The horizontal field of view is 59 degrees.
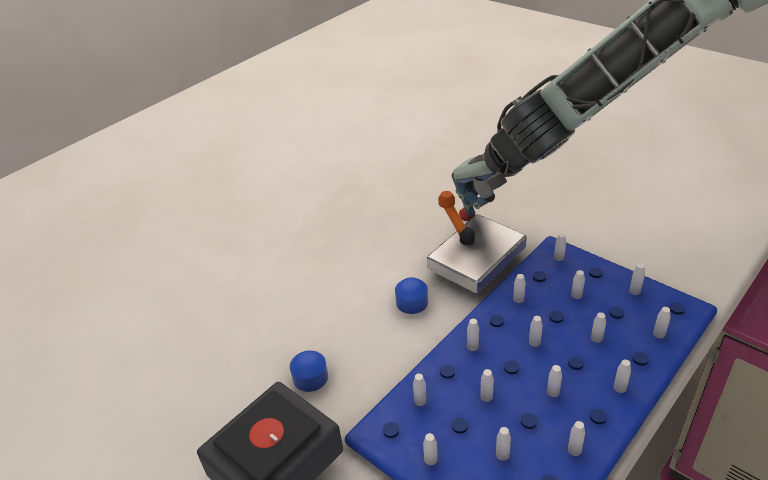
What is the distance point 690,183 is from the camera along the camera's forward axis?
1.226m

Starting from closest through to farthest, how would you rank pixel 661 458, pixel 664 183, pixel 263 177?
pixel 664 183 < pixel 263 177 < pixel 661 458

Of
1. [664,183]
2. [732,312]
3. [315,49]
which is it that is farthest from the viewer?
[315,49]

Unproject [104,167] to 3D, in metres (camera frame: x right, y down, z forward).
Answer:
(-0.584, -0.152, 1.411)

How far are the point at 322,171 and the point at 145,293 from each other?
422 millimetres

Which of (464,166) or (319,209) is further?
(319,209)

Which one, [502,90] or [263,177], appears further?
[502,90]

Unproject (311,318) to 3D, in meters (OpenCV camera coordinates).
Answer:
(-0.111, 0.120, 1.033)

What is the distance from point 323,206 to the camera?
1252 mm

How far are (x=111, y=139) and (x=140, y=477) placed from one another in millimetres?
890

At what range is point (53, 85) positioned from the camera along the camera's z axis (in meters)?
2.227

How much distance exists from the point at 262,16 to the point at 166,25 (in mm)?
449

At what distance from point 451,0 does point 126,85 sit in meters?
1.215

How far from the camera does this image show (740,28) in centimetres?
255.5

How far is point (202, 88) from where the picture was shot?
166.2cm

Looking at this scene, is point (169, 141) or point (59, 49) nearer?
point (169, 141)

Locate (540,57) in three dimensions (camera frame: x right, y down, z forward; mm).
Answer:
(385, -449, 1661)

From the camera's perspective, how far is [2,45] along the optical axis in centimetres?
206.2

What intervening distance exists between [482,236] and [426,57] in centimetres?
77.0

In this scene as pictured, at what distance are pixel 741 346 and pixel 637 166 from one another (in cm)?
37.6

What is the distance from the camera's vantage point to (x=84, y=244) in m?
1.215

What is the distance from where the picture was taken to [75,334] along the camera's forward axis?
1.043 metres

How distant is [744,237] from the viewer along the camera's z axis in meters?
1.104
